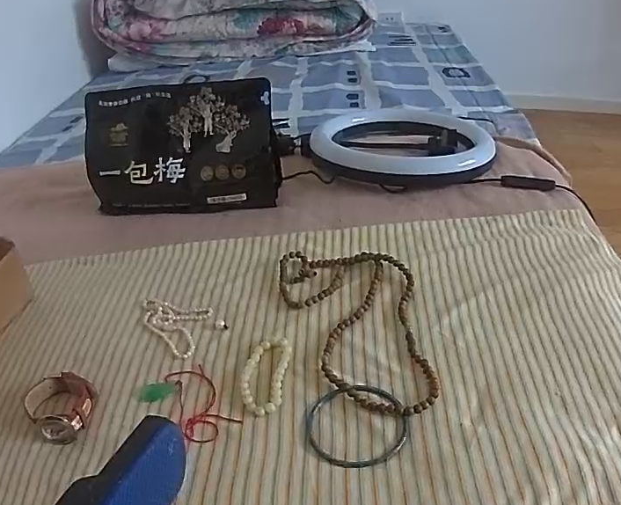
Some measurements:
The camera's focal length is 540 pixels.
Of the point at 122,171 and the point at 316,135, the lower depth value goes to the point at 122,171.
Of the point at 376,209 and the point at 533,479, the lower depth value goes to the point at 533,479.
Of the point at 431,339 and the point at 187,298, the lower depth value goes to the point at 431,339.
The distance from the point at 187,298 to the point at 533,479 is 33.9cm.
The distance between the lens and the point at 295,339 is 44.4cm.
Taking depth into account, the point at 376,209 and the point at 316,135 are 17.3cm apart.
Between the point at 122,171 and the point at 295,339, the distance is 33.0cm.
